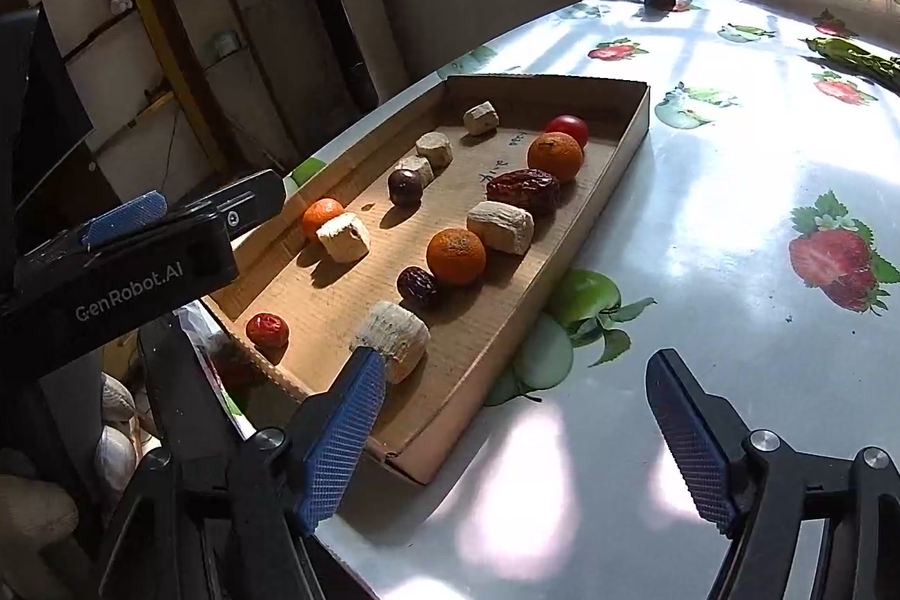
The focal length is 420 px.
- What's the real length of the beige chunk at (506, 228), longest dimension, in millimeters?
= 37
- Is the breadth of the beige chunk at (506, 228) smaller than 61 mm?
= yes
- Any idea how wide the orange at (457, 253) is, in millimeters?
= 32
